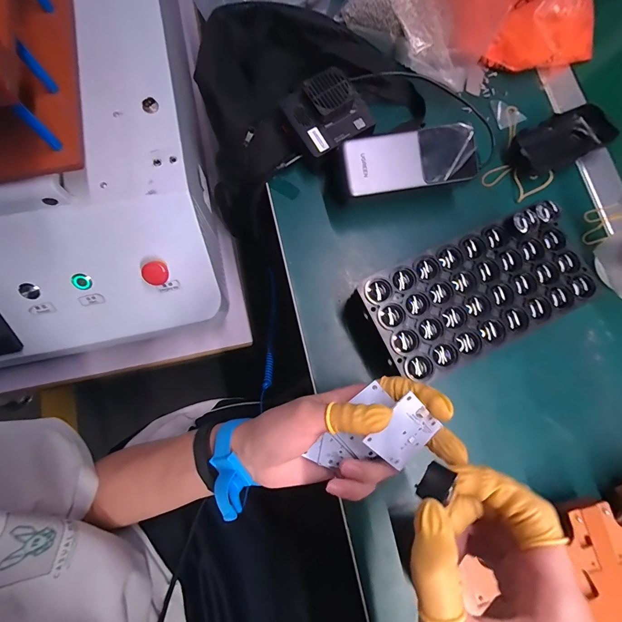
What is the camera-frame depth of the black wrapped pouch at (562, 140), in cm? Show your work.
Opposite edges: (508, 166), (606, 117)
Actual span across the line of sight ≈ 12.1 cm
Span in the image = √((606 − 508)² + (166 − 117)²) = 110 px
Focal length ≈ 340 px
Depth = focal length × actual span / span in the image = 340 × 12.1 / 110 = 37.4 cm
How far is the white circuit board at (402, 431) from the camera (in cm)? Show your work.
Opposite edges: (425, 407), (381, 457)
Actual span across the line of sight ≈ 4.5 cm
Span in the image = √((425 − 381)² + (457 − 407)²) = 67 px
Depth = focal length × actual span / span in the image = 340 × 4.5 / 67 = 22.8 cm
